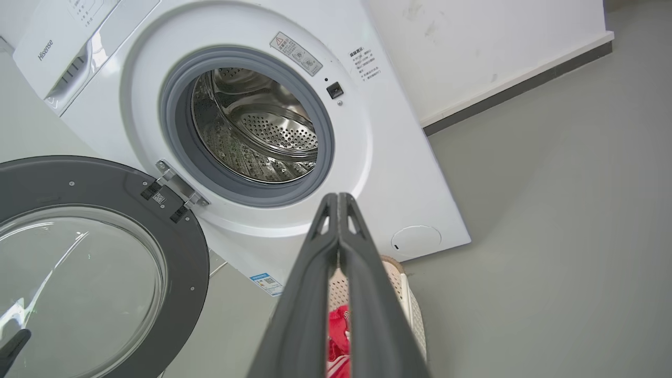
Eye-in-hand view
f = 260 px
Q: Who's closer to the camera, the spot at [452, 120] or the spot at [500, 327]?
A. the spot at [452, 120]
B. the spot at [500, 327]
A: B
Q: Who's closer to the camera, the spot at [83, 361] or the spot at [591, 163]?
A. the spot at [591, 163]
B. the spot at [83, 361]
A: B
Q: Who's closer to the camera, the spot at [247, 237] or the spot at [608, 353]?
A. the spot at [247, 237]
B. the spot at [608, 353]
A: B
